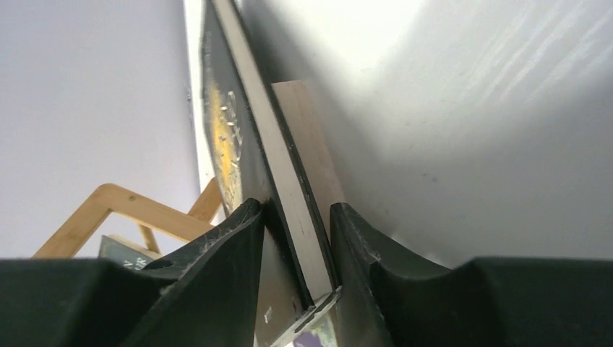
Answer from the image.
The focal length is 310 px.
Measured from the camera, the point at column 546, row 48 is 0.08m away.
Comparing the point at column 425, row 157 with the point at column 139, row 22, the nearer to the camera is the point at column 425, row 157.
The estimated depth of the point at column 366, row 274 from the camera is 0.08m.
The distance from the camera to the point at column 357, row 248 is 0.09m.
